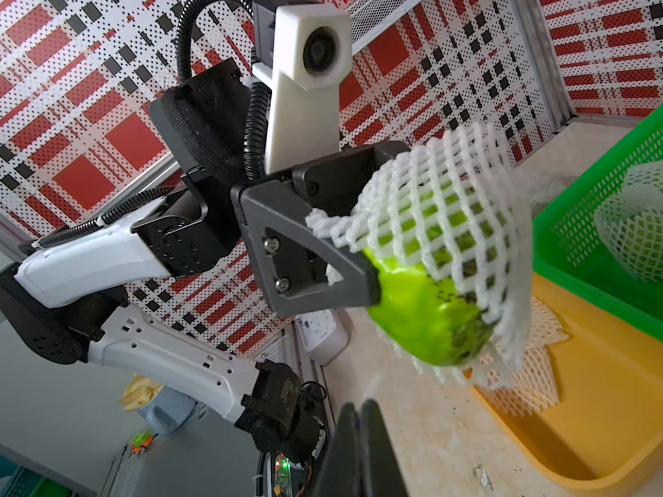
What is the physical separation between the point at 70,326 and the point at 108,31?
0.444 m

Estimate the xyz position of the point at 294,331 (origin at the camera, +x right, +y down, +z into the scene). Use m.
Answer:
(-0.081, 0.175, 0.805)

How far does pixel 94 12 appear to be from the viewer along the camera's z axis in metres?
0.555

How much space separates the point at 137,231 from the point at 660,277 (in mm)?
556

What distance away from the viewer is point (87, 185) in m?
0.648

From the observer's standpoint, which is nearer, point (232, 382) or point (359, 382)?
point (232, 382)

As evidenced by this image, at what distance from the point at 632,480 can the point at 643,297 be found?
207 mm

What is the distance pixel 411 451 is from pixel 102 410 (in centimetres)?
77.0

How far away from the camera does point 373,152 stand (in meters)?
0.208

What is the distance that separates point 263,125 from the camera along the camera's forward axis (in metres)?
0.188

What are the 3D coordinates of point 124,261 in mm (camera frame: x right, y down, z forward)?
(-190, 10, 334)

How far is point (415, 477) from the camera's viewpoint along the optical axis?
0.423 meters

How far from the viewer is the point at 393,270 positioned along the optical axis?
121 mm

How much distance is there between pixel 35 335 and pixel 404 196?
1.505 ft

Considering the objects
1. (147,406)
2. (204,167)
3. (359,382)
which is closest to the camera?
(204,167)

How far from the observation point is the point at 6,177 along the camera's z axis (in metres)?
0.620

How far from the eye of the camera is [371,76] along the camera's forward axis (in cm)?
67.0

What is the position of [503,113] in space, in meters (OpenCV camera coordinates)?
(0.395, -0.289, 0.757)

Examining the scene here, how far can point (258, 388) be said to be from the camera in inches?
18.84

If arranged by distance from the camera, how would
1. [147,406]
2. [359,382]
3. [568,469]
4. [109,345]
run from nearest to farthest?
1. [568,469]
2. [109,345]
3. [359,382]
4. [147,406]

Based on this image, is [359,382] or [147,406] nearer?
[359,382]

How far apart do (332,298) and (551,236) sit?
16.26 inches

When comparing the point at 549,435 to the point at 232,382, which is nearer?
the point at 549,435
